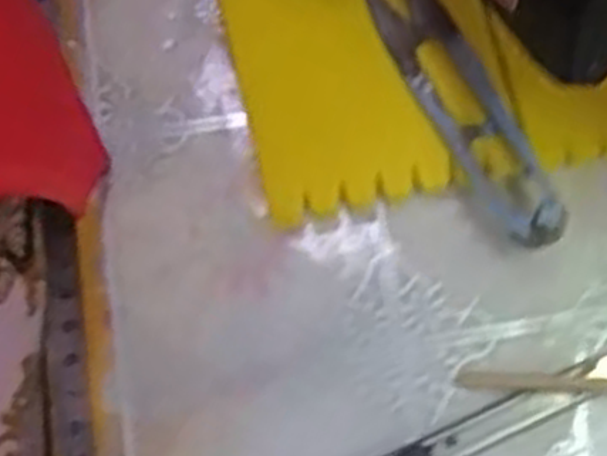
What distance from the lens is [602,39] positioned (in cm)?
27.8

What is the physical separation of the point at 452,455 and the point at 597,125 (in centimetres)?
11.0

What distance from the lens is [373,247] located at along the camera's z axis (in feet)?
1.11

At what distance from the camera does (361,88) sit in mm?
348

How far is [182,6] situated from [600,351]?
0.570 feet

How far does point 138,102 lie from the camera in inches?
14.16

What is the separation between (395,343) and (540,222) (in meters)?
0.06

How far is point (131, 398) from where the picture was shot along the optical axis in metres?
0.34

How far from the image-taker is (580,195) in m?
0.34

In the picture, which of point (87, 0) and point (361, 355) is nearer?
point (361, 355)

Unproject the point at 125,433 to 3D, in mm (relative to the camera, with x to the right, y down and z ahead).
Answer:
(-51, 60, 332)

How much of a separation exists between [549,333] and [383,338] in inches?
1.98

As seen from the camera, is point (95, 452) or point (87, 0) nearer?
point (95, 452)

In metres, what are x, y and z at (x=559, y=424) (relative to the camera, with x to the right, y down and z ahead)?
(0.075, 0.057, 0.321)

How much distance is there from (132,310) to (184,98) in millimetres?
69

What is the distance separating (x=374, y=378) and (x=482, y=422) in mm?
34

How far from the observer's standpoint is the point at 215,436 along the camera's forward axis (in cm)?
33.2

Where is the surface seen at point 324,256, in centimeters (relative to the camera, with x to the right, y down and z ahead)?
(0.7, 0.9, 34.1)

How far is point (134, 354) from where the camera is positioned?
1.112 feet

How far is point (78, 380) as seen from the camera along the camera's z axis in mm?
337
